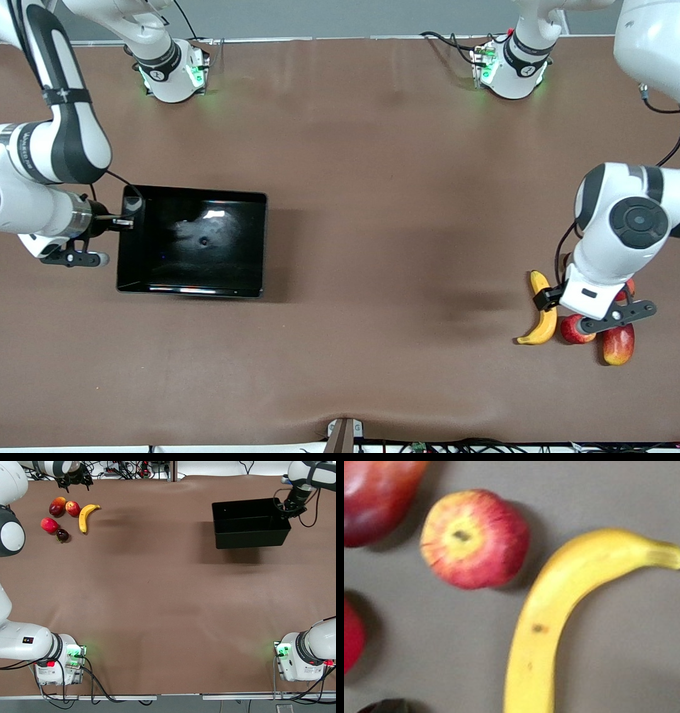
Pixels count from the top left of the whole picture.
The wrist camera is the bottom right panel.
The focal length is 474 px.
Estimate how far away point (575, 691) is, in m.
0.354
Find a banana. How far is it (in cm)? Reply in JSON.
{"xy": [548, 629], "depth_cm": 32.3}
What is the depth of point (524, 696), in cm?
32.3
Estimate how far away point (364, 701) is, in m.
0.383
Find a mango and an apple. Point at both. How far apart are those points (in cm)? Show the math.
Mango: at (373, 473), depth ≈ 33.1 cm
Apple: at (474, 538), depth ≈ 30.7 cm
Difference across the image ≈ 9.0 cm
Depth difference = 33.1 - 30.7 = 2.4 cm
Total distance = sqrt(difference across the image^2 + depth difference^2) = sqrt(9.0^2 + 2.4^2) = 9.3 cm
